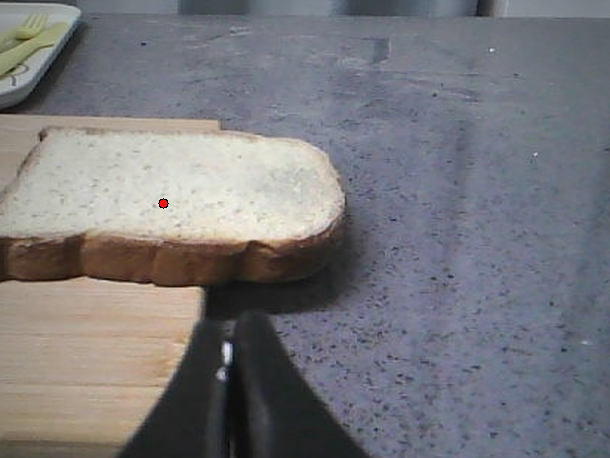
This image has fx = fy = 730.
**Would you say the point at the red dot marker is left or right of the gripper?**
From what I can see, left.

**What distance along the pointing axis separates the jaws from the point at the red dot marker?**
16.5 cm in the pointing direction.

